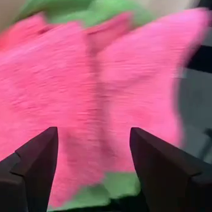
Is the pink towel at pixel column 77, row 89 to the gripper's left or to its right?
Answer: left
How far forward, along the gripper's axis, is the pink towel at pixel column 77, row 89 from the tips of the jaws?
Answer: about 3.8 cm
